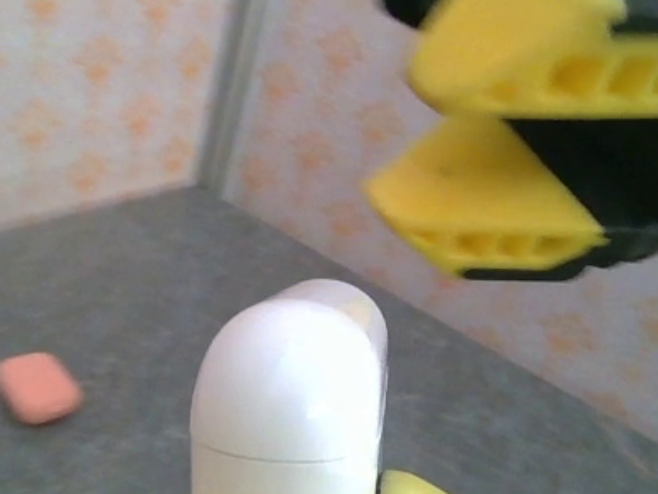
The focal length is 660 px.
What's the grasp width for the rounded coral-pink case at (37,388), in mm? Number only.
Answer: 47
Depth of the rounded coral-pink case at (37,388) from the viewer, in mm? Number only.
Answer: 446
